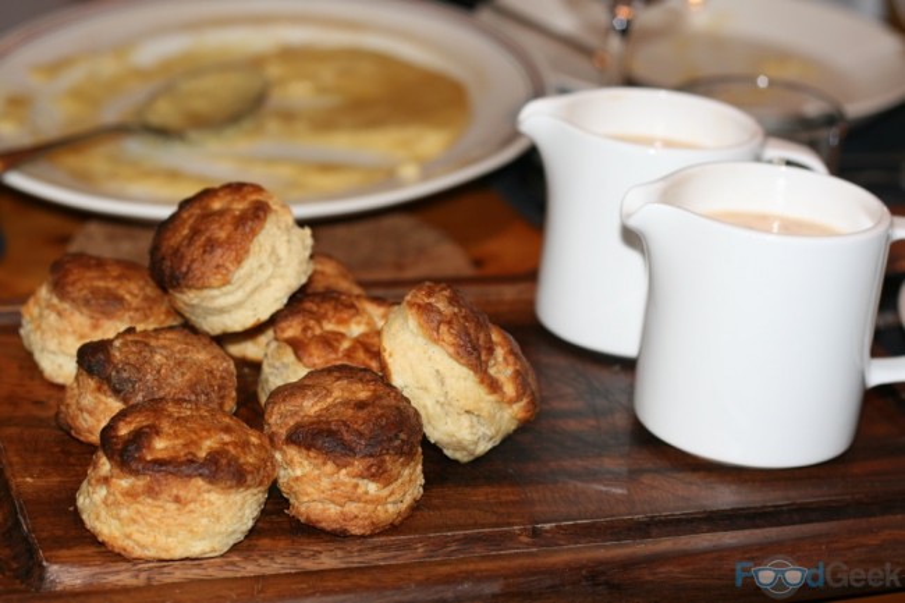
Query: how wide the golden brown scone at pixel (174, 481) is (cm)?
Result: 5.3
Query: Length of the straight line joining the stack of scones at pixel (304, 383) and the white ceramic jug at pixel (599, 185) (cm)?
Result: 13.0
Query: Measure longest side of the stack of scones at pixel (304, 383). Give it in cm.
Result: 14.4
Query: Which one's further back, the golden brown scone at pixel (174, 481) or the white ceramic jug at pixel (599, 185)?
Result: white ceramic jug
